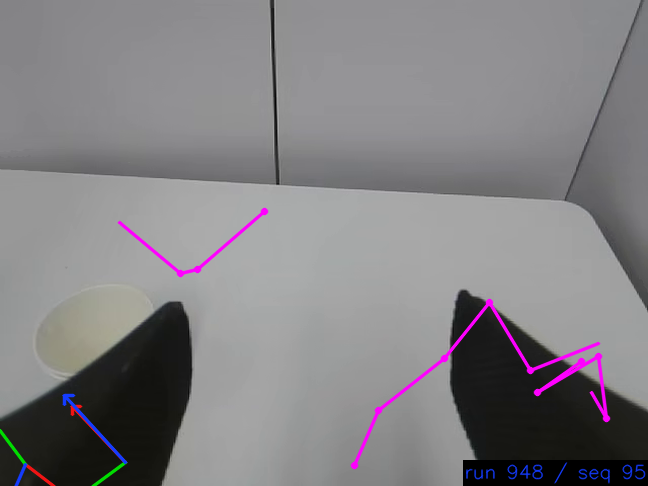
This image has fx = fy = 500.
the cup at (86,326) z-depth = 13.9 in.
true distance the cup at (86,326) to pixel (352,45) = 15.2 in.
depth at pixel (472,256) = 20.1 in.
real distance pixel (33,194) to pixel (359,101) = 15.4 in.
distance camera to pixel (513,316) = 17.7 in.
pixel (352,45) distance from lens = 21.5 in.
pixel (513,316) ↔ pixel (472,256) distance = 3.2 in.
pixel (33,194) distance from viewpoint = 22.6 in.
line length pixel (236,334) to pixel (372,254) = 6.4 in.
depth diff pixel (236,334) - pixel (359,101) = -6.2 in.
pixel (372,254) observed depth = 20.1 in.
